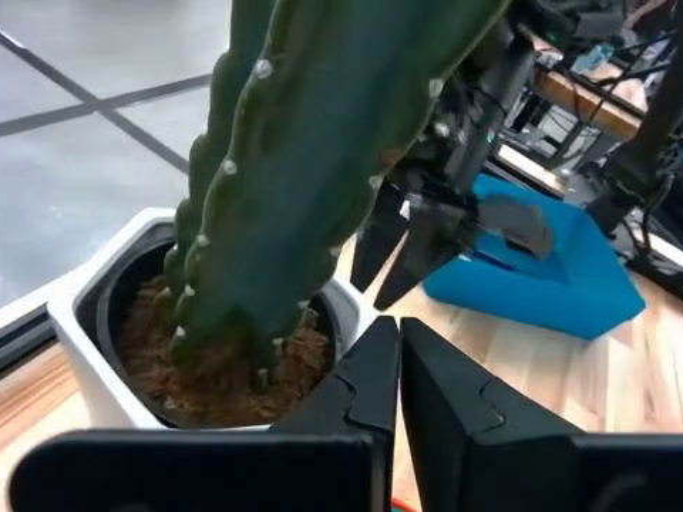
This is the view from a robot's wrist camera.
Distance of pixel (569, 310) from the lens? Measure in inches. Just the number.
19.2
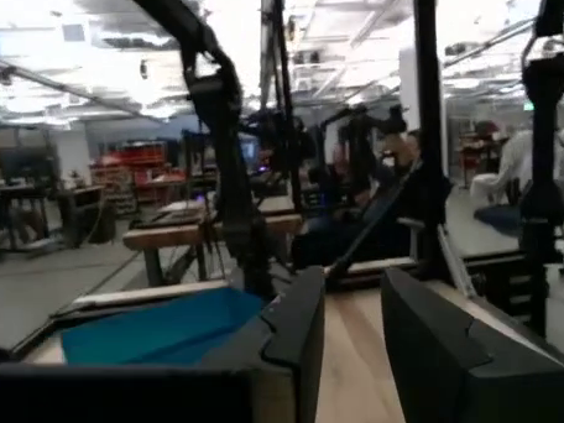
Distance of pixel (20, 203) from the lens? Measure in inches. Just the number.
232.0
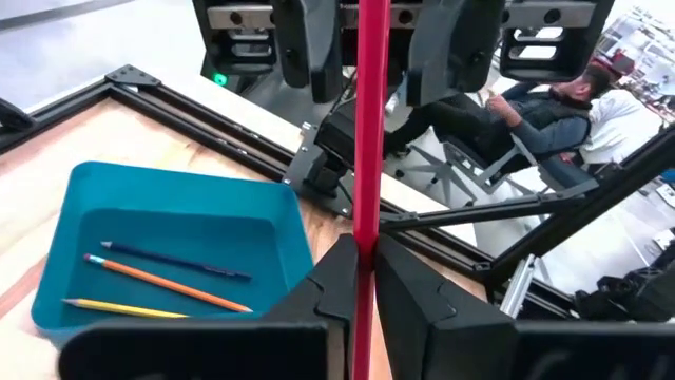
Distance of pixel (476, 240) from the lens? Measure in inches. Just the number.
28.5
